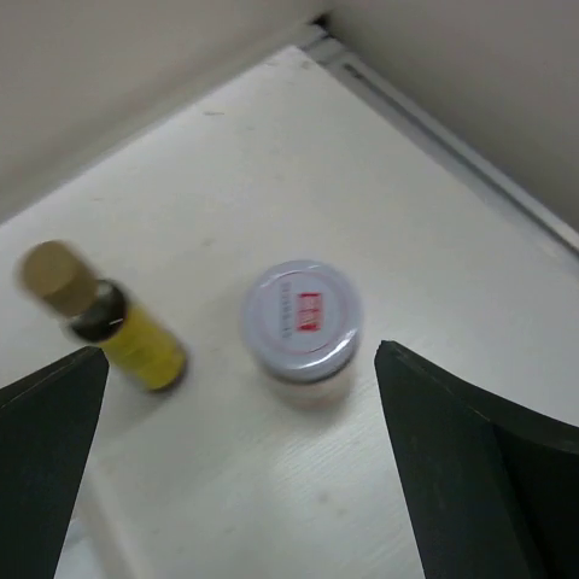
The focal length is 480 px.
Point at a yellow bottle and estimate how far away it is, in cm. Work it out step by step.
Pixel: (99, 310)
Opposite edges: (85, 341), (125, 290)
Size in the image = √((125 − 85)² + (341 − 290)²) = 65 px
Physical size ≈ 3.3 cm
Distance = focal length × physical size ÷ size in the image = 480 × 3.3 ÷ 65 = 24.4 cm
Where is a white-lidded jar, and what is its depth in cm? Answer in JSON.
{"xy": [303, 306], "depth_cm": 24.0}
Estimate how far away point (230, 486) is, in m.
0.30
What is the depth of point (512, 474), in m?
0.07
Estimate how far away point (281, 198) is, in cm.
38.6
